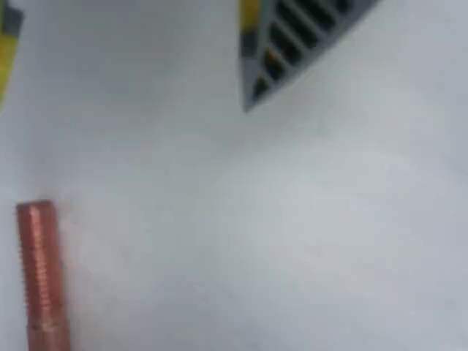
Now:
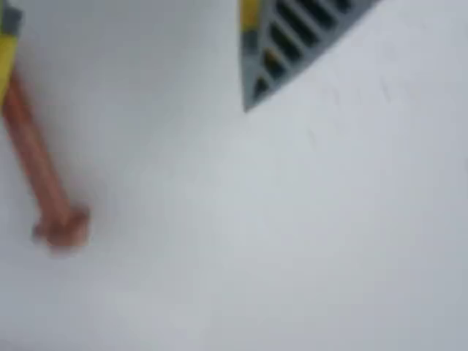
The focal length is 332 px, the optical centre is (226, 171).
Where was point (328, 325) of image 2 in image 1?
[251, 229]
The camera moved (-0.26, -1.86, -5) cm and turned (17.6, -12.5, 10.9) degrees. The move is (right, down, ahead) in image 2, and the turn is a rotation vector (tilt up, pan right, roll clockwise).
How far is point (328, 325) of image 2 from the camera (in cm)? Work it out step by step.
In image 1: (251, 229)
Lens distortion: small
With the camera's turn undone = (251, 229) rotated by (-17.6, 12.5, -10.9) degrees = (357, 335)
Disparity in x = 357 − 328 = 29 px
Pixels from centre = 357 − 226 = 131 px
Depth = (focal length × move right − pixels from centre × move ahead) ÷ disparity = (332 × (-0.26) − 131 × (-5)) ÷ 29 = (-86.32 − (-655)) ÷ 29 = 568.68 ÷ 29 = 19.6 cm
